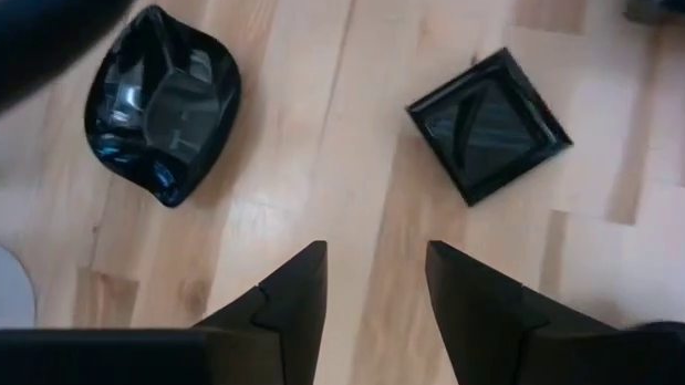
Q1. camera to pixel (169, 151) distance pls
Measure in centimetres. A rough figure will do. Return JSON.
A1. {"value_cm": 19}

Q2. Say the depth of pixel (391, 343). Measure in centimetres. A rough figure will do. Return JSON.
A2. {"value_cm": 19}

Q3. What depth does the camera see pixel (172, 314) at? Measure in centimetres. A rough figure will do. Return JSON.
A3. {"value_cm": 21}

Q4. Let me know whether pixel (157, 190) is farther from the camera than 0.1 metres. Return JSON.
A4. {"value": true}

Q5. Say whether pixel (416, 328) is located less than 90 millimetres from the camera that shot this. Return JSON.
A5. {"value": false}

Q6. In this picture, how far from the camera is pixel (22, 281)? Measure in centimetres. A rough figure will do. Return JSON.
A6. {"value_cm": 21}

